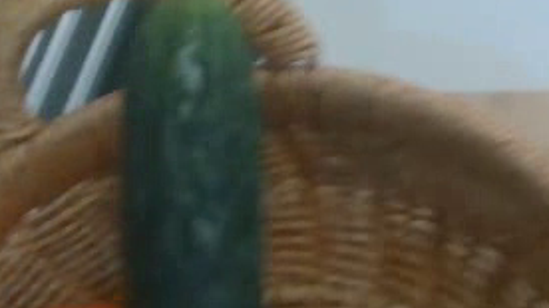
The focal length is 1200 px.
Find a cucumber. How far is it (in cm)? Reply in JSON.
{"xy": [191, 102], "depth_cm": 30.7}
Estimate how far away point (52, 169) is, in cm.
36.9
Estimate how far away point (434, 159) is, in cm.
33.5
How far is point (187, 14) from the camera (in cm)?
31.5
